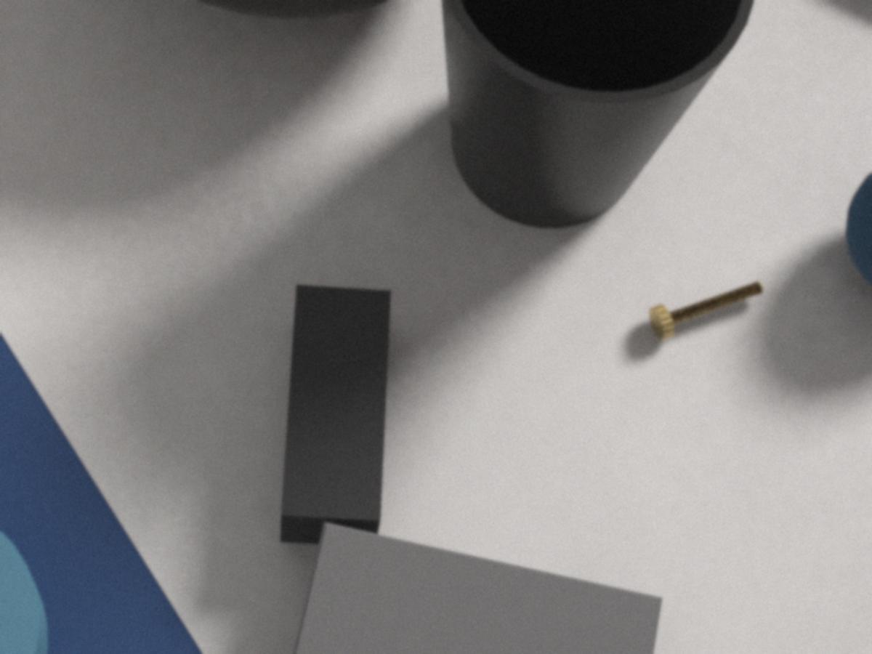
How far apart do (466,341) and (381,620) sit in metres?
0.093

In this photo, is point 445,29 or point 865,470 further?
point 865,470

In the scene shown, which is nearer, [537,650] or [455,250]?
[537,650]

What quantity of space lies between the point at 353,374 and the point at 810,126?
16.5 cm

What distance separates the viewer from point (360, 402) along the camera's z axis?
0.489m

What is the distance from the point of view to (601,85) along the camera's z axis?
0.555 metres

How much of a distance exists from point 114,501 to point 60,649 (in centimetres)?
4.1

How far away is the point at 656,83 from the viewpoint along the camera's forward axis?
528mm

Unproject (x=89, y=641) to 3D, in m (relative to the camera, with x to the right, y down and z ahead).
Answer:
(-0.089, 0.081, 0.485)

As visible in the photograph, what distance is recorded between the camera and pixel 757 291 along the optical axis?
0.531 meters

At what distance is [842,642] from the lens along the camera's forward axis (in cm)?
50.1

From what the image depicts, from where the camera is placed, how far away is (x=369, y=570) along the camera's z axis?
1.538 ft

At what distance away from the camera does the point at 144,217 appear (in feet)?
1.742

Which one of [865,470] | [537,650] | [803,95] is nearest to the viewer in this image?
[537,650]

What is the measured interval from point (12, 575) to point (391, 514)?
0.100 meters

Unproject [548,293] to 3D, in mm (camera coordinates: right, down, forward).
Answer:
(32, -9, 532)

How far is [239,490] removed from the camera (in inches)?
19.81
